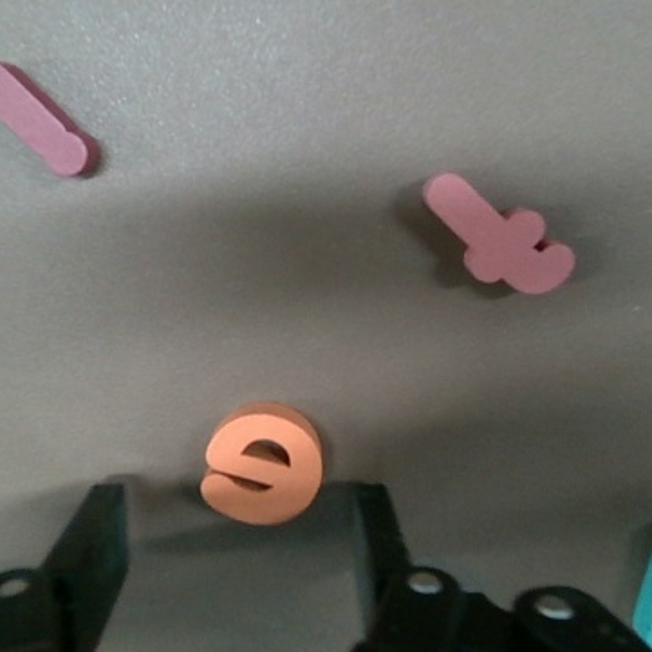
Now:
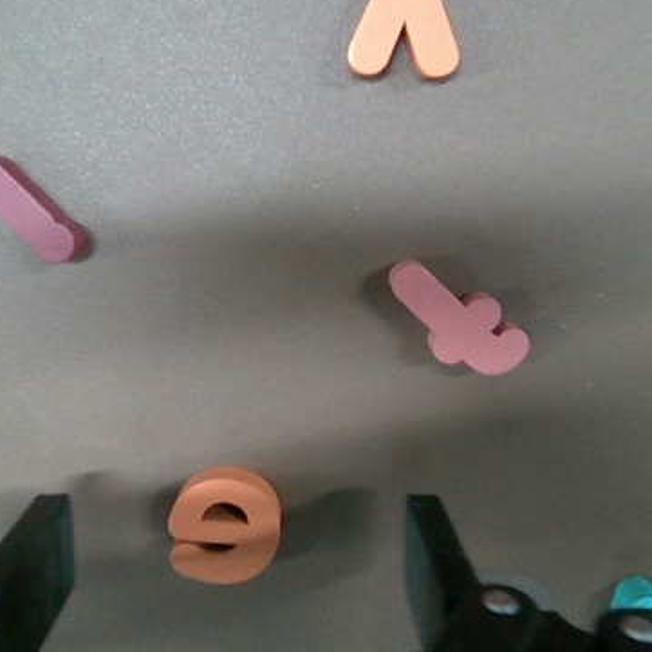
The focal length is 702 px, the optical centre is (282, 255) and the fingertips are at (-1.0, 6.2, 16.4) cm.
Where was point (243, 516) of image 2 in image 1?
[284, 454]
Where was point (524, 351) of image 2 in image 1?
[568, 268]
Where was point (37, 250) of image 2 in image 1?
[48, 162]
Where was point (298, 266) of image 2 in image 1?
[327, 181]
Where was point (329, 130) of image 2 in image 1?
[359, 33]
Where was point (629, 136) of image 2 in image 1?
out of view
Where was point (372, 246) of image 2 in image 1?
[406, 159]
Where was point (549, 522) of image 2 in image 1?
[591, 457]
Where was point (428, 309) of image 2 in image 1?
[467, 224]
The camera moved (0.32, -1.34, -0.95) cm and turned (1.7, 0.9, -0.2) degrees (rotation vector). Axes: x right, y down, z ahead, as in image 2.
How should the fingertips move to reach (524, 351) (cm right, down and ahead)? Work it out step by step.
In image 1: (568, 268)
Lens distortion: small
Corrected for the turn = (568, 268) rotated by (-1.7, -0.9, 0.2) degrees = (555, 290)
Shift in y = 290 - 351 = -61 px
Pixels from centre = 290 - 255 = 35 px
Depth = (focal length × move down - pixels from centre × move ahead) / shift = (702 × (-1.34) - 35 × (-0.95)) / (-61) = (-940.68 - (-33.25)) / (-61) = -907.43 / (-61) = 14.9 cm
Right of the camera = (x - centre x) × depth / focal length = (524 - 282) × 14.9 / 702 = 5.1 cm
Down from the camera = (y - centre y) × depth / focal length = (351 - 255) × 14.9 / 702 = 2.0 cm
Offset = (right, down, depth) - fingertips = (5.1, 2.0, 14.9) - (-1.0, 6.2, 16.4) = (6.1, -4.2, -1.5) cm
Between the fingers? no
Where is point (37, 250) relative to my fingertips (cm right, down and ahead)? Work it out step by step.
In image 1: (48, 162)
Lens distortion: small
Corrected for the turn = (48, 162) rotated by (-1.7, -0.9, 0.2) degrees = (37, 182)
Shift in y = 182 - 250 = -68 px
Pixels from centre = 182 - 255 = -73 px
Depth = (focal length × move down - pixels from centre × move ahead) / shift = (702 × (-1.34) - (-73) × (-0.95)) / (-68) = (-940.68 - 69.35) / (-68) = -1010.03 / (-68) = 14.9 cm
Right of the camera = (x - centre x) × depth / focal length = (37 - 282) × 14.9 / 702 = -5.2 cm
Down from the camera = (y - centre y) × depth / focal length = (250 - 255) × 14.9 / 702 = -0.1 cm
Offset = (right, down, depth) - fingertips = (-5.2, -0.1, 14.9) - (-1.0, 6.2, 16.4) = (-4.2, -6.3, -1.5) cm
Between the fingers? no
